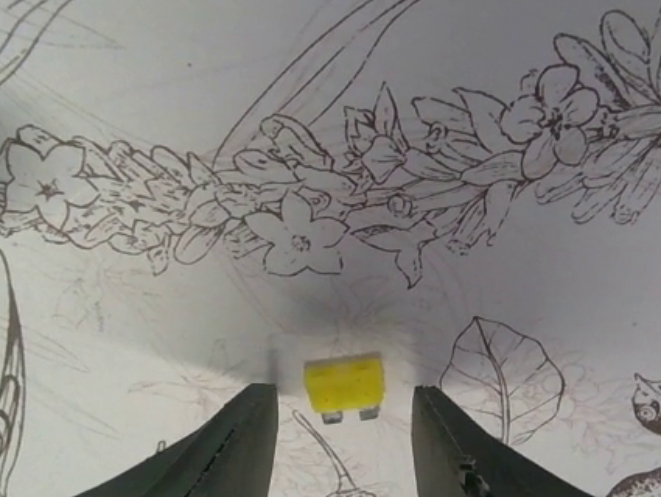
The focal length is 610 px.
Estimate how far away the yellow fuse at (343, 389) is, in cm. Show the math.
Actual size ≈ 1.9 cm
Endpoints: (308, 393), (382, 385)
Size in pixels = √((382 − 308)² + (393 − 385)²) = 74 px
Depth = focal length × actual size / size in pixels = 610 × 1.9 / 74 = 15.7 cm
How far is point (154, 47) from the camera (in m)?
0.11
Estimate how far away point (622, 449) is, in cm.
17.6
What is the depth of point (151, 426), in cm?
16.0
